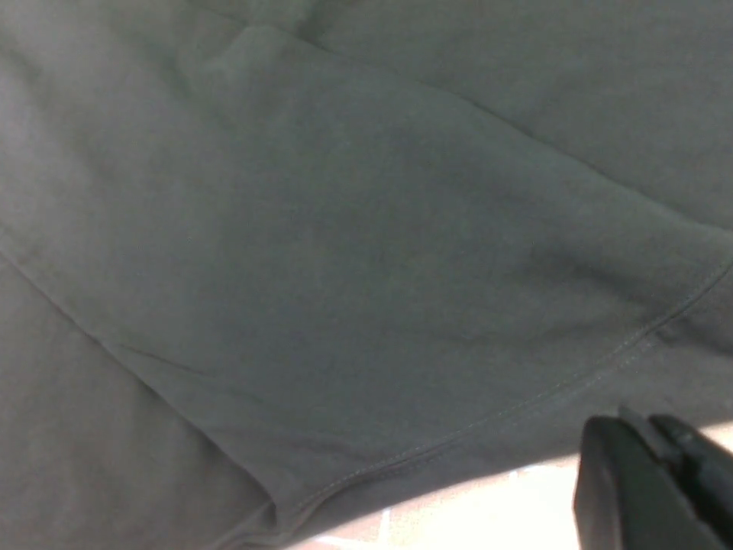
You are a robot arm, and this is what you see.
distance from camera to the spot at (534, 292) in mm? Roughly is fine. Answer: Approx. 289 mm.
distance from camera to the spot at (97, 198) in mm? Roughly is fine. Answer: Approx. 345 mm.
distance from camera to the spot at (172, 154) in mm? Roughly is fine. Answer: Approx. 345 mm.
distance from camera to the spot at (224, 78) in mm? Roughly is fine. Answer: Approx. 352 mm.
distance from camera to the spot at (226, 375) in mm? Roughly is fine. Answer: Approx. 303 mm.
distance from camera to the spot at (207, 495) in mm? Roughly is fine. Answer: Approx. 289 mm.
